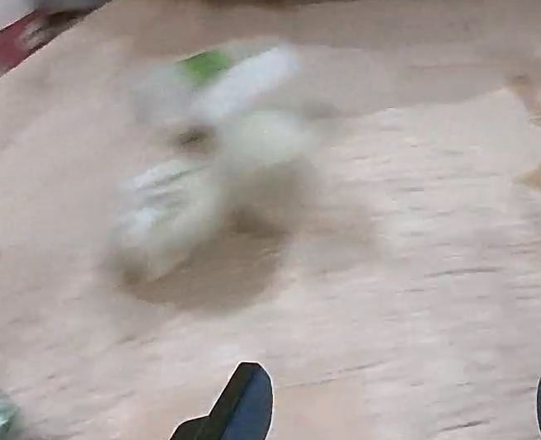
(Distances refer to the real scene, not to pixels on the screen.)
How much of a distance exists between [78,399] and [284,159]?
5.55 inches

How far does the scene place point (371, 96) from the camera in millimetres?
292

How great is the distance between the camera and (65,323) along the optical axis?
0.239 m

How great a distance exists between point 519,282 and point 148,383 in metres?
0.170

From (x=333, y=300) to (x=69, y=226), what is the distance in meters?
0.161

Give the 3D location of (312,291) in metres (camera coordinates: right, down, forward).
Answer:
(0.019, 0.032, 0.224)

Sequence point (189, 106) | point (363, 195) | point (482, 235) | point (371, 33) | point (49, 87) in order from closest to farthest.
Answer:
1. point (482, 235)
2. point (363, 195)
3. point (189, 106)
4. point (371, 33)
5. point (49, 87)

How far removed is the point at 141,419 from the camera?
200mm

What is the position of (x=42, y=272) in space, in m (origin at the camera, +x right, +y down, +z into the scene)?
(-0.129, 0.026, 0.263)

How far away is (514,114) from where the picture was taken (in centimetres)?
26.0

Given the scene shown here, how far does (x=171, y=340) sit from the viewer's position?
8.80 inches

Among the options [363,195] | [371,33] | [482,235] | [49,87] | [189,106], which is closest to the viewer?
[482,235]

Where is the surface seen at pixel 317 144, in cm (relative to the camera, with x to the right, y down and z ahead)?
(2.5, -4.2, 27.9)

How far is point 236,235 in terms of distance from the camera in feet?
0.830

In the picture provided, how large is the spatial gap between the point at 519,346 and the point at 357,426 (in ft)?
0.239

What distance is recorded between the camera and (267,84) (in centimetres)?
26.1

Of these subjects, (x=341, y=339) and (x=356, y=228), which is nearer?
(x=341, y=339)

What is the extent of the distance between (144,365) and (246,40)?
23.5 cm

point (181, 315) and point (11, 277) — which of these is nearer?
point (181, 315)

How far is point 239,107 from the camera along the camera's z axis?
26.0 centimetres

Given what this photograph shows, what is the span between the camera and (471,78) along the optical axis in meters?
0.283

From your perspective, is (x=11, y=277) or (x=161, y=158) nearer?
(x=11, y=277)

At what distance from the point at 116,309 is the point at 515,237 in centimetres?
19.4
